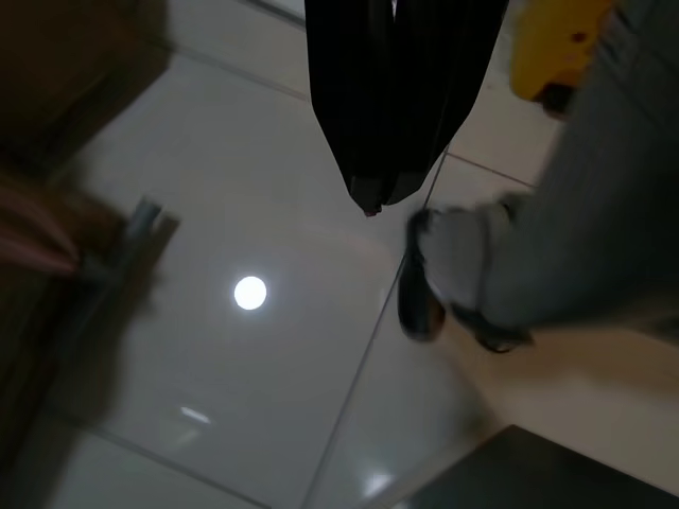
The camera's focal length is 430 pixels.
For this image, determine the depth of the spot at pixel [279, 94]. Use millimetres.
It's roughly 691 mm from the lens.
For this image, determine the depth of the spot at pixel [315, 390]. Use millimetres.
It's roughly 638 mm from the lens.
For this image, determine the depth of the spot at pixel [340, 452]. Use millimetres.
It's roughly 627 mm from the lens.
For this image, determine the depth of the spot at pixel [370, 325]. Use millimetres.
It's roughly 643 mm from the lens.
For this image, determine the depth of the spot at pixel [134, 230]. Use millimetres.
It's roughly 620 mm from the lens.
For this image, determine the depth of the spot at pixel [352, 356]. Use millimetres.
It's roughly 643 mm from the lens.
